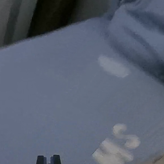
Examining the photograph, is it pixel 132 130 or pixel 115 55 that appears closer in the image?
pixel 132 130

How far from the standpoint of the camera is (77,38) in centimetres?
53.6

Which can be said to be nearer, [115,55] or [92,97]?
[92,97]

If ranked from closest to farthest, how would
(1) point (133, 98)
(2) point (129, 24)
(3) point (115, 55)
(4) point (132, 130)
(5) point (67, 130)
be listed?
1. (5) point (67, 130)
2. (4) point (132, 130)
3. (1) point (133, 98)
4. (3) point (115, 55)
5. (2) point (129, 24)

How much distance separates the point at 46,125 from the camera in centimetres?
26.1

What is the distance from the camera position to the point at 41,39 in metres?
0.45

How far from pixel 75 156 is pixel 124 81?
25.4 centimetres

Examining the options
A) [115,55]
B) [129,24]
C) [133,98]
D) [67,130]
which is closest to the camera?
[67,130]

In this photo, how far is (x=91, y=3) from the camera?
1141mm

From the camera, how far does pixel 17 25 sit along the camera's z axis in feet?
2.90

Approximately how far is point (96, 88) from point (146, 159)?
0.510ft

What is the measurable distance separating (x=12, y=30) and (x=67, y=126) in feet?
2.35

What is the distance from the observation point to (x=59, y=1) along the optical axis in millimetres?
1003

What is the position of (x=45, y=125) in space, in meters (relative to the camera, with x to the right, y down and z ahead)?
(-0.046, 0.054, 0.260)

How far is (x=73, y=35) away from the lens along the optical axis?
54.2 centimetres

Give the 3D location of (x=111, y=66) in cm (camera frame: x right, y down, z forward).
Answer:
(6.9, -3.6, 48.6)

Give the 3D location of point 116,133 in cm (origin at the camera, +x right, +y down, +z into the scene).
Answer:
(5.3, 7.6, 30.6)

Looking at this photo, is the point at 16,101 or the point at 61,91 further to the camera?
the point at 61,91

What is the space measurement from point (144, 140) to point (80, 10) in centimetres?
97.9

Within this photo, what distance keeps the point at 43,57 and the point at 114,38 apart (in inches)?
12.95

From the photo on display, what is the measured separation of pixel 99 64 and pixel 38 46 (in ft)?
0.46

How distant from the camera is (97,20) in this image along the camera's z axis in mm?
743

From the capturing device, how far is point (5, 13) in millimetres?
780
